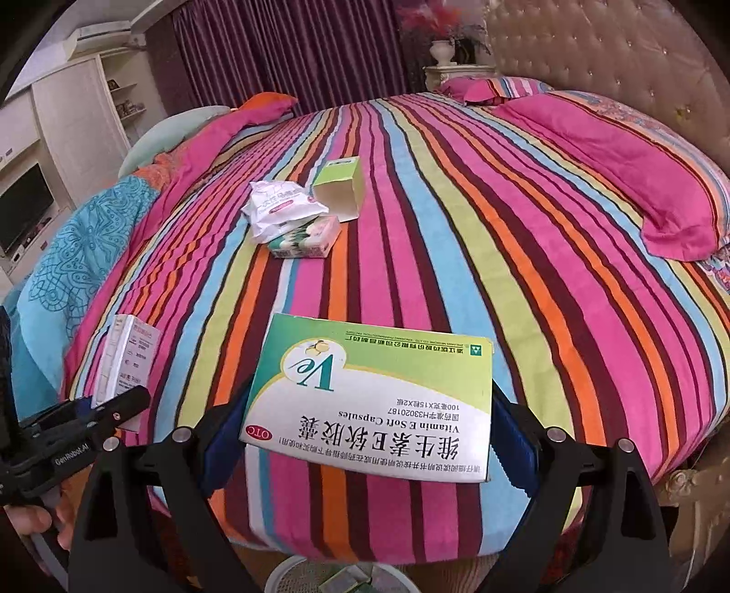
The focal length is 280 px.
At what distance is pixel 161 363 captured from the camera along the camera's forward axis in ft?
0.785

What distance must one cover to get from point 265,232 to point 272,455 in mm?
226

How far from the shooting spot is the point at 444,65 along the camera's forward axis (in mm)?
1326

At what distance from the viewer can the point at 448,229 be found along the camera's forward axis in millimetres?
284

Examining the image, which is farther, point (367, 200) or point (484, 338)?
point (367, 200)

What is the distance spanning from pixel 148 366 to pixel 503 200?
407 mm

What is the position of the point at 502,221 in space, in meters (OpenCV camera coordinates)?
(0.148, -0.088, 0.278)

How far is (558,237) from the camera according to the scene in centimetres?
24.4

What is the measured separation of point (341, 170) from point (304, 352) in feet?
0.915

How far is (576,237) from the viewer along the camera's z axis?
23.8 centimetres

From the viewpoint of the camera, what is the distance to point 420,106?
2.737 ft

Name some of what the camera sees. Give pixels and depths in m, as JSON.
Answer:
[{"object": "green-and-pink carton", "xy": [308, 237], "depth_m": 0.286}]

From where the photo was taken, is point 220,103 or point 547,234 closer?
point 547,234

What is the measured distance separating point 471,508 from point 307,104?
117.76 inches

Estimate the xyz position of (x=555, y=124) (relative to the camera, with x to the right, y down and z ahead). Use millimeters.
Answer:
(428, -406, 441)

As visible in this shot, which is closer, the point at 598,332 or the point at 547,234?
the point at 598,332

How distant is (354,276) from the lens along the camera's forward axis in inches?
10.41

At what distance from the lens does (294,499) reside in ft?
0.471
